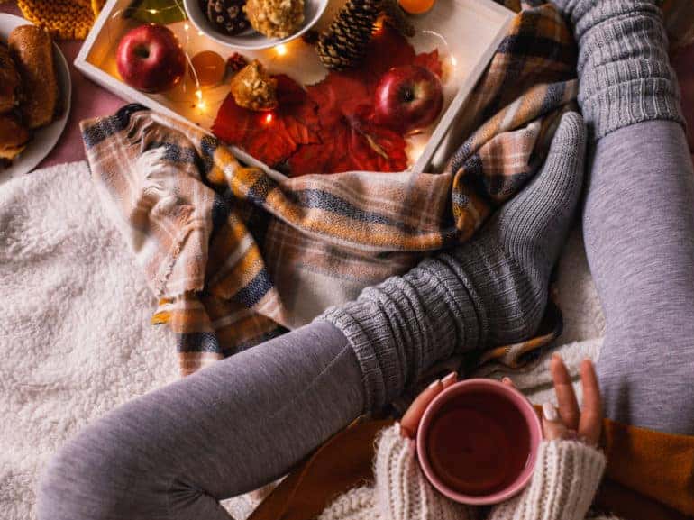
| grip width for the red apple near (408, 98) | 7.1 cm |
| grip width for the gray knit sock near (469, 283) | 11.1 cm |
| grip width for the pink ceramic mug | 9.5 cm |
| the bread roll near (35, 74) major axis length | 10.3 cm |
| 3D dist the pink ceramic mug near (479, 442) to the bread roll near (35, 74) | 58.2 cm |
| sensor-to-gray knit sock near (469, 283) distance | 77.5 cm |
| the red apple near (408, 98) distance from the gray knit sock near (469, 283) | 19.0 cm |
